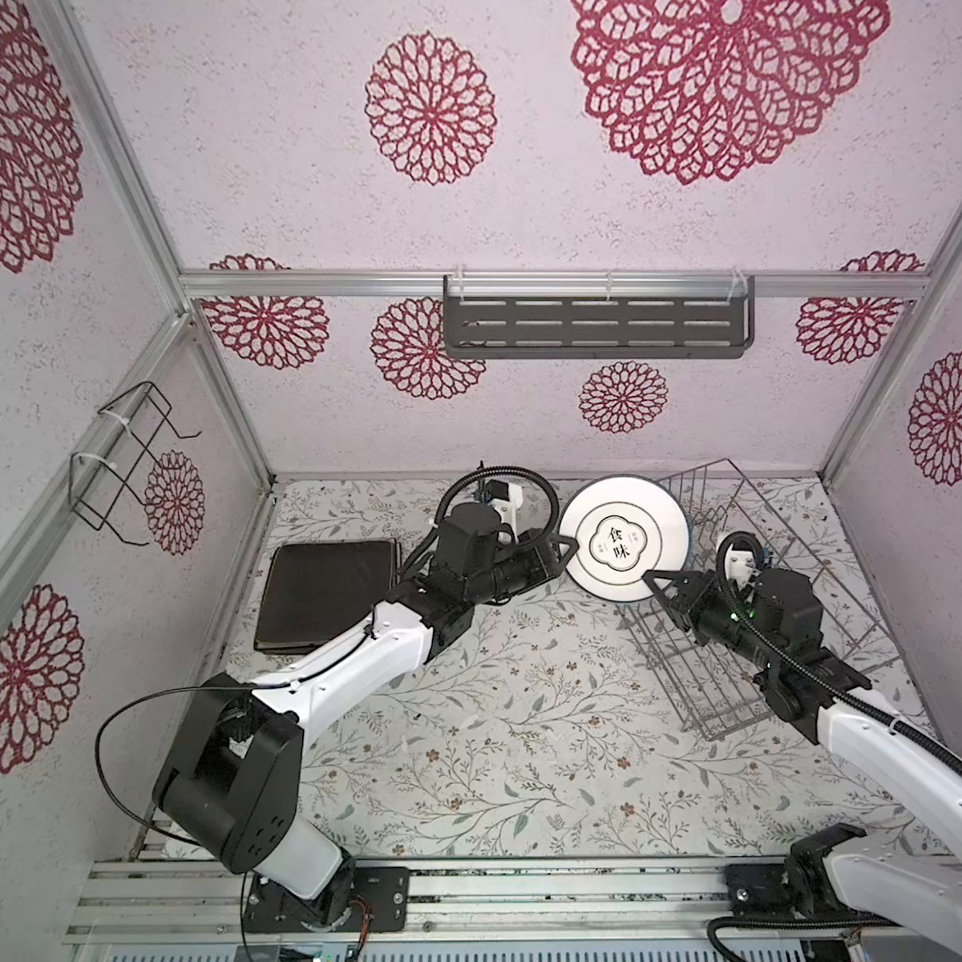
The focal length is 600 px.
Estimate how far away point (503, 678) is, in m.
0.955
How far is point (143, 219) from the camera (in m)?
0.844
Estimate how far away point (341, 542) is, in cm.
113.4
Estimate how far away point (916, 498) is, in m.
1.025
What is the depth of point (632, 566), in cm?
80.4
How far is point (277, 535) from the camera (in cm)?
114.4
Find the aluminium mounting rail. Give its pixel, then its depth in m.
(495, 901), 0.772 m
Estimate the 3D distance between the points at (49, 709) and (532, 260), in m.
0.889
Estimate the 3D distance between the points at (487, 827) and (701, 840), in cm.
29.1
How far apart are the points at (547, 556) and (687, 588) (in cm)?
17.7
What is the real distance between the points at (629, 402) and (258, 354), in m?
0.686
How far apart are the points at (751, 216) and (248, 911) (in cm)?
117.1
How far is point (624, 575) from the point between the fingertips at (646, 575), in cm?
3.0
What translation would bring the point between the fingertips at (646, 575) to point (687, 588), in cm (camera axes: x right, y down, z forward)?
3.8, 1.1, -6.2
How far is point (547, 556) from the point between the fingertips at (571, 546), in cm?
8.0
